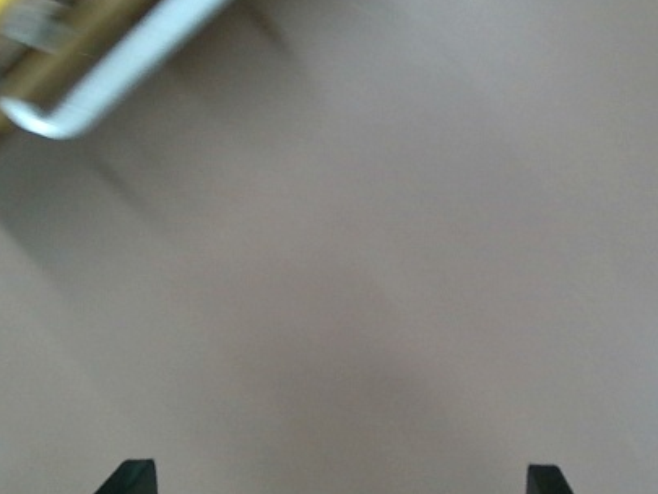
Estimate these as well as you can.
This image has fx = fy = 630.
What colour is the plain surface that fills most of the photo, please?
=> The surface is a greyish beige.
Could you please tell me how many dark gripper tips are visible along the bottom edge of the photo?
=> There are two dark gripper tips along the bottom edge.
what is distance between the surface at (x=78, y=348) and the surface at (x=254, y=108)
I need it in metres.
=> around 0.246 meters
What's the distance between the surface at (x=38, y=82) and the spot at (x=151, y=30), in metres?
=> around 0.068 meters
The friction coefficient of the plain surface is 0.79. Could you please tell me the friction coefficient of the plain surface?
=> It is 0.79.
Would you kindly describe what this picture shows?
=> The picture is a blurry view of a mostly bare, plain surface, with a shiny bar-like object and some brownish-yellow items in the top left corner and two dark gripper tips at the bottom.
